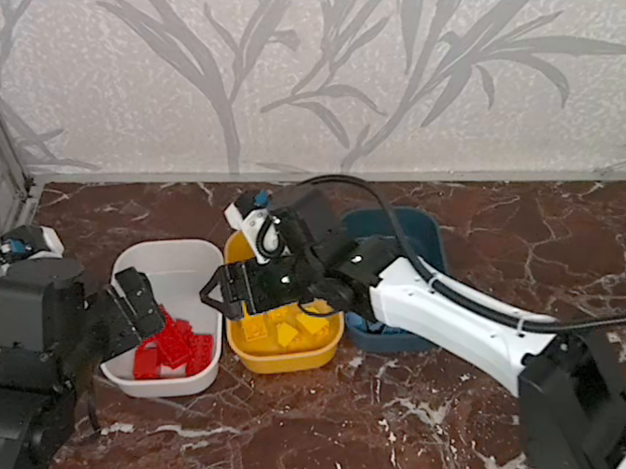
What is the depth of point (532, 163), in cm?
126.5
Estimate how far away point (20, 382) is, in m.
0.516
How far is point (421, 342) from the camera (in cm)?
67.1
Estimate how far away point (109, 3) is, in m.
1.010
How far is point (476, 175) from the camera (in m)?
1.267
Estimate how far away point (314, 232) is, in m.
0.727
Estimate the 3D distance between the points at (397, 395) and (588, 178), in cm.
57.8
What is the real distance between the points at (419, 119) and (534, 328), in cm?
66.0
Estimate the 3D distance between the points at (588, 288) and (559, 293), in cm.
5.2
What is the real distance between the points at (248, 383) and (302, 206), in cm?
35.7
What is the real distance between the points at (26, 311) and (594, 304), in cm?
85.5
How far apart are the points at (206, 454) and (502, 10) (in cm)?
76.5
